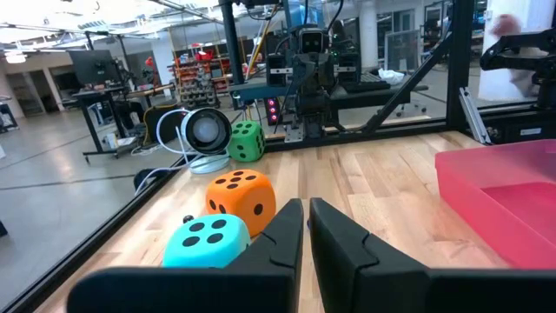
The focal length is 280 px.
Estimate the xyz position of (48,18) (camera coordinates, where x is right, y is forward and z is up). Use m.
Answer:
(-3.663, 4.397, 2.214)

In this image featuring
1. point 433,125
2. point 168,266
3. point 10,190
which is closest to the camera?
point 168,266

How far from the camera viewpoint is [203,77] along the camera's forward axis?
4.502 m

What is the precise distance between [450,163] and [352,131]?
35.0 centimetres

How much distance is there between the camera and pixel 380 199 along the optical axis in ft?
1.503

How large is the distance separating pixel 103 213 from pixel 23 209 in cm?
108.1

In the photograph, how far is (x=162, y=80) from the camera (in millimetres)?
4768

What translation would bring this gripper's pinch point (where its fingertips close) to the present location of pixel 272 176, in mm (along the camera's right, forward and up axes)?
(-28, 507, -18)

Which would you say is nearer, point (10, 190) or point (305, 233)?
point (305, 233)

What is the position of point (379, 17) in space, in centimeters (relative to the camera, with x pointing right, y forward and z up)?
(135.6, 383.5, 193.8)

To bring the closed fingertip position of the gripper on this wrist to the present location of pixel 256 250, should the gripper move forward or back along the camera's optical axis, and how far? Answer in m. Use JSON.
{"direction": "back", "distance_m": 0.044}

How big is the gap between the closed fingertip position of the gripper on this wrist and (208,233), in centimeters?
21.5

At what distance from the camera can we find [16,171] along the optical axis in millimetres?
4008

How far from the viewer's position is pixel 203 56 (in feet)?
14.645

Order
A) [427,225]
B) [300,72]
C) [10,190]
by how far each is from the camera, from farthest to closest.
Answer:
1. [10,190]
2. [300,72]
3. [427,225]

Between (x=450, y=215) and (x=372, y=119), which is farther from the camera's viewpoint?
(x=372, y=119)

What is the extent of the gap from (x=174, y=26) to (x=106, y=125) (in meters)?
1.918

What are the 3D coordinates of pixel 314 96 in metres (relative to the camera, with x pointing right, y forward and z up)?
(0.084, 0.705, 0.158)

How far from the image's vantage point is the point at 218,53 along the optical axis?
4410mm

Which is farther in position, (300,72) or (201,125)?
(201,125)

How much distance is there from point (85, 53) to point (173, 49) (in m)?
1.408

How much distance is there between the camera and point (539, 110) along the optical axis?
69.6cm

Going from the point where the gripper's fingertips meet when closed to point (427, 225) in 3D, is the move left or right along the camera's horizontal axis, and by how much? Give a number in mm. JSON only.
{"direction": "right", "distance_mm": 189}

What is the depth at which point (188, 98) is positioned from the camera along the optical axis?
4.588 metres

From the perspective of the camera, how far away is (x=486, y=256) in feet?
1.020

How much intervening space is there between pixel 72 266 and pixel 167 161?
3.307 metres

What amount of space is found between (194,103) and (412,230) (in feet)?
15.115
